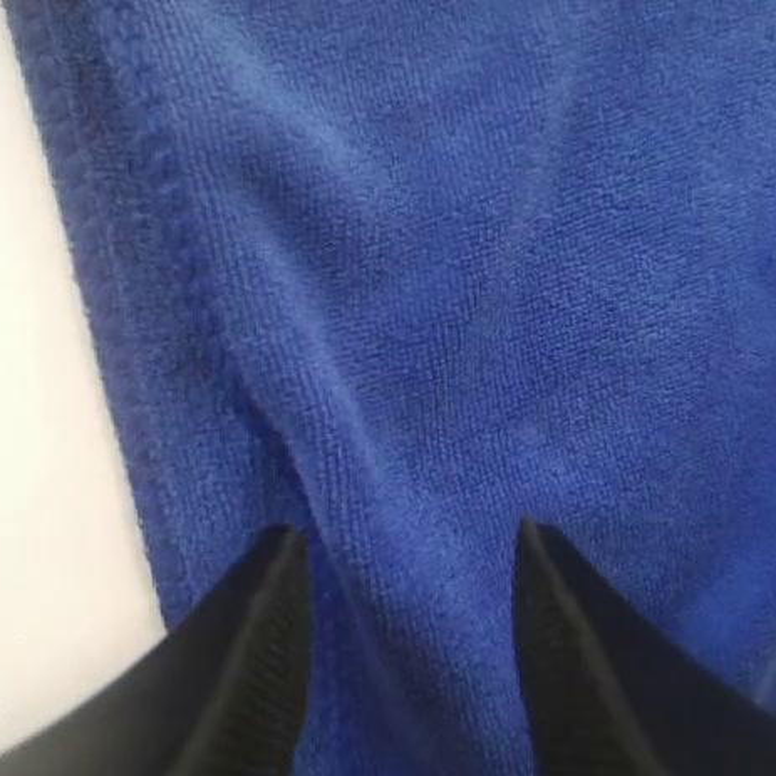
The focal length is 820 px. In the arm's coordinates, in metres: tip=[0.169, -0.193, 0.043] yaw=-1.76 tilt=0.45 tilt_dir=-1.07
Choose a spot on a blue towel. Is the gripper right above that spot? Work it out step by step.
Blue towel: pixel (537, 252)
Where the gripper would land: (369, 547)
Error right in the picture ≈ 0.032 m
Error up in the picture ≈ 0.050 m
Picture right, in the arm's axes = (cos(yaw), sin(yaw)) = (cos(-1.76), sin(-1.76)) = (-0.188, -0.982)
Picture up, in the arm's axes = (-sin(yaw), cos(yaw)) = (0.982, -0.188)
Move = error right × picture right + error up × picture up = 0.032 × (-0.188, -0.982) + 0.050 × (0.982, -0.188) = (0.043, -0.041) m
Target = tip + move = (0.169, -0.193) + (0.043, -0.041) = (0.212, -0.234) m
Length of the move = √(0.043² + (-0.041)²) = 0.059 m
Lined up (within 0.02 m)? 0.059 ≥ 0.02, so no
